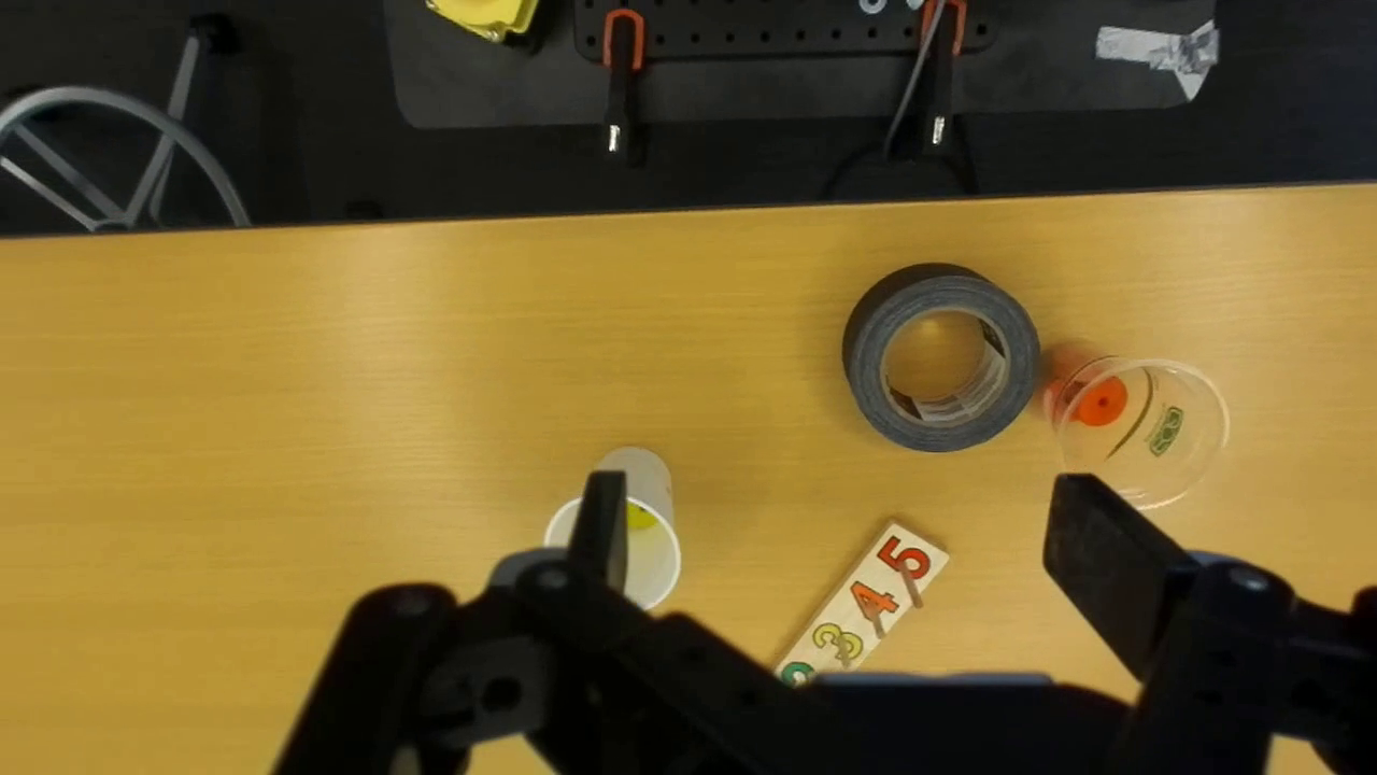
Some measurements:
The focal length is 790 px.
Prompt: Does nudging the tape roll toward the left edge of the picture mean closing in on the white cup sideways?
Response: yes

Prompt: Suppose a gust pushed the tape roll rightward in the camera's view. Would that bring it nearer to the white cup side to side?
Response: no

